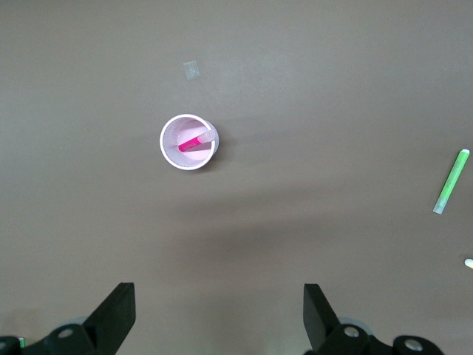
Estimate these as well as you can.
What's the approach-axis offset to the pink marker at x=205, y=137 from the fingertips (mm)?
306

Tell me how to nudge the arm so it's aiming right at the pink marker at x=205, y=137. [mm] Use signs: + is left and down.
+43, -106

